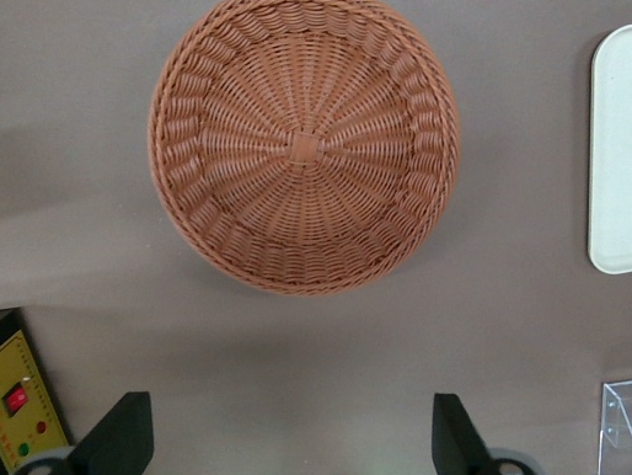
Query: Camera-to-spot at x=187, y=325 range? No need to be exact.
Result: The spot at x=187, y=325 lies at roughly 574 mm from the camera.
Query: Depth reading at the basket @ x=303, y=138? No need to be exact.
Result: In this image, the depth of the basket @ x=303, y=138 is roughly 487 mm.
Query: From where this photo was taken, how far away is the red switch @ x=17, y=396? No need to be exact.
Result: The z-distance from the camera to the red switch @ x=17, y=396 is 537 mm.
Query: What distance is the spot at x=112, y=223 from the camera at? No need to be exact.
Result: The camera sees the spot at x=112, y=223 at a depth of 533 mm.
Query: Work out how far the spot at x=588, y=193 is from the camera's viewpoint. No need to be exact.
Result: In this image, the depth of the spot at x=588, y=193 is roughly 516 mm.
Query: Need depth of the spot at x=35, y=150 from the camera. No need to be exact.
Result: The spot at x=35, y=150 has a depth from the camera of 509 mm.
